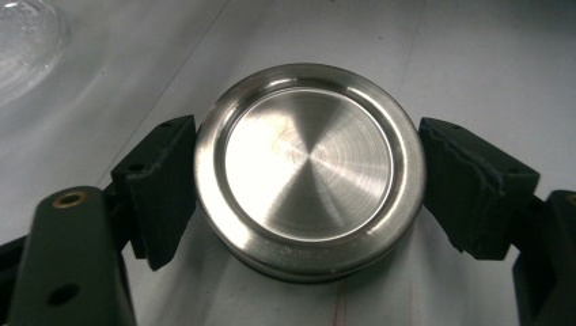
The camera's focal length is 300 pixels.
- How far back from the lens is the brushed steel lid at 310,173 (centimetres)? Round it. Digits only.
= 8
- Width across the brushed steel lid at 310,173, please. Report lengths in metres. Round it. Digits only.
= 0.06
